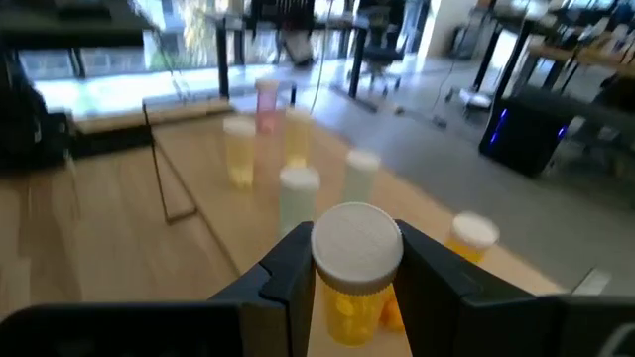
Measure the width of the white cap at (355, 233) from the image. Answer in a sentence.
I'd put it at 25 mm.
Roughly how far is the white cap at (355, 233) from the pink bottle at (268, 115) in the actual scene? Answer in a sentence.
I'd say 335 mm.
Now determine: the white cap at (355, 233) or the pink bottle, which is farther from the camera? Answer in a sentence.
The pink bottle is further away.
